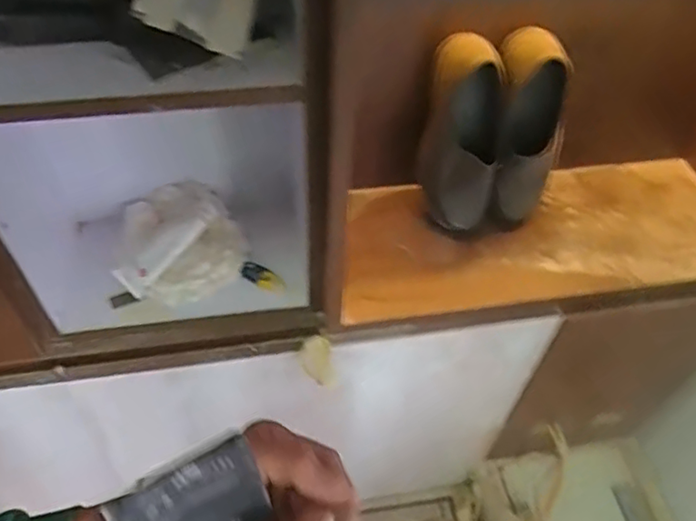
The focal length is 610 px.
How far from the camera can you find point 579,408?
1.161m

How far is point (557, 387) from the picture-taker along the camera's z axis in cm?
103.5

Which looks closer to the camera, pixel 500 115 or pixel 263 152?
pixel 500 115

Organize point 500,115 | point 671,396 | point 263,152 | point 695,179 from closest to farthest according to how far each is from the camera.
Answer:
point 500,115 < point 263,152 < point 695,179 < point 671,396

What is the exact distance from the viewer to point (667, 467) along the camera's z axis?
1.236m

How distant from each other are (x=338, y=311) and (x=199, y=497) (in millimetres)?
499

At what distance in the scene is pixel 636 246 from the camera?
3.104 feet

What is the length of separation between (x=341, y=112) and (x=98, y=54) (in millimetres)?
243

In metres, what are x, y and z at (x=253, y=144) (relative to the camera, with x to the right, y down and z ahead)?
(-0.135, -0.166, 0.875)

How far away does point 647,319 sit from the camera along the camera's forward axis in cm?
90.2

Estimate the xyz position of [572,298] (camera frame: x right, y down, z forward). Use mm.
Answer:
(323, 54, 878)

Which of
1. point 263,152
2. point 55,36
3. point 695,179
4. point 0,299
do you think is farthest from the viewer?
point 695,179

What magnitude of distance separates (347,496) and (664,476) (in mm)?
1151

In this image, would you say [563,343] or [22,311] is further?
[563,343]

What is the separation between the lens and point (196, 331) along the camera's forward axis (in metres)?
0.832

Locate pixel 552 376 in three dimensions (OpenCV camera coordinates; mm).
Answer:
(338, 191, 1007)

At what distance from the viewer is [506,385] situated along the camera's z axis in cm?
101.5

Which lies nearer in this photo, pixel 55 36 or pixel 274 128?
pixel 55 36

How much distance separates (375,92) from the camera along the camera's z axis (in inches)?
33.97

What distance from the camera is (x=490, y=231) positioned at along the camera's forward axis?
3.057ft

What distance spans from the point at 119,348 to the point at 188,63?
1.370 ft

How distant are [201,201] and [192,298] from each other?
14.3 centimetres

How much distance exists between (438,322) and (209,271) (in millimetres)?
329
